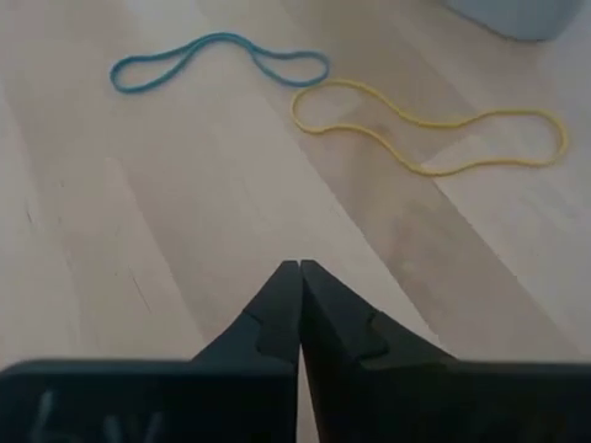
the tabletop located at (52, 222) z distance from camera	21 cm
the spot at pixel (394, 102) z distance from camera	23 cm
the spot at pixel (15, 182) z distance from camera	22 cm
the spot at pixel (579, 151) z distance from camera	22 cm
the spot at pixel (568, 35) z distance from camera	25 cm
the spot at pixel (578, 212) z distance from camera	20 cm
